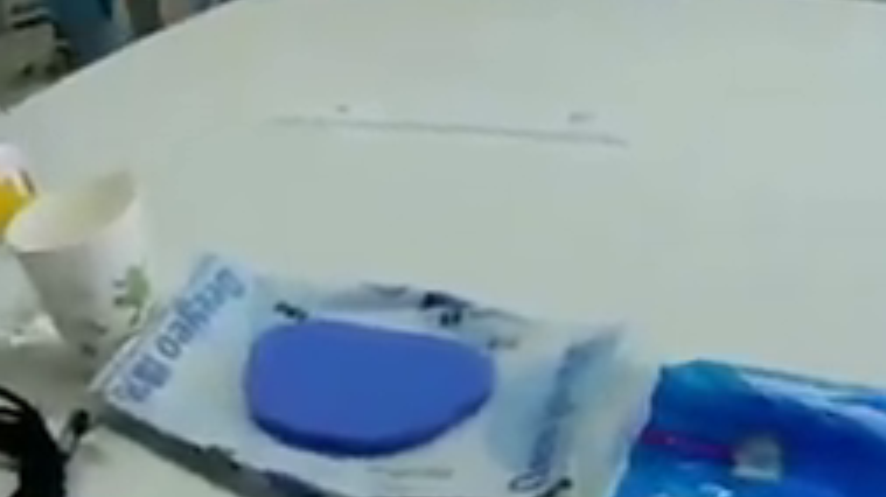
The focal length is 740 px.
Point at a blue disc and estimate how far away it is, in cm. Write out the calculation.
Pixel: (351, 390)
Edges: (246, 386), (492, 386)
Size in the image = 492 - 246 = 246 px
True size ≈ 10.3 cm
Distance = focal length × true size / size in the image = 740 × 10.3 / 246 = 31.0 cm
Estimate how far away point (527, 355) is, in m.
0.304
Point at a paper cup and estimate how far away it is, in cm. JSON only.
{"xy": [96, 239], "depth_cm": 30.2}
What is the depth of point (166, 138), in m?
0.632
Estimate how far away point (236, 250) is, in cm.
43.3
